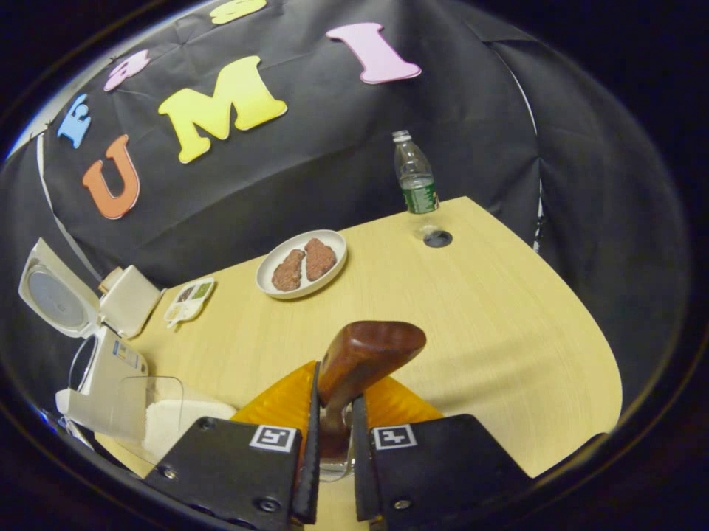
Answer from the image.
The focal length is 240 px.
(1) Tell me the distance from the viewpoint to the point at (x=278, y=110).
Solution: 47.9 cm.
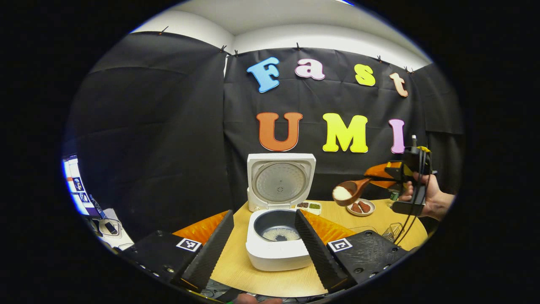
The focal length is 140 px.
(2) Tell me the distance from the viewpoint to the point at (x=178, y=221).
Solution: 62.0 cm.
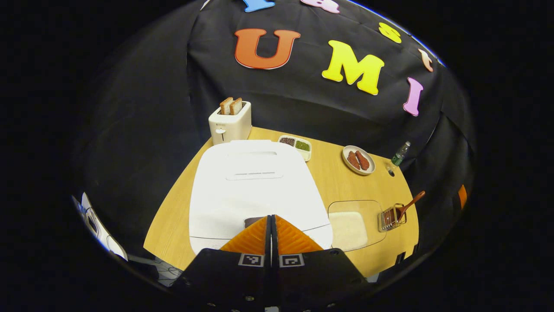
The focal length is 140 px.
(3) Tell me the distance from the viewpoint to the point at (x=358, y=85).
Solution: 51.7 cm.
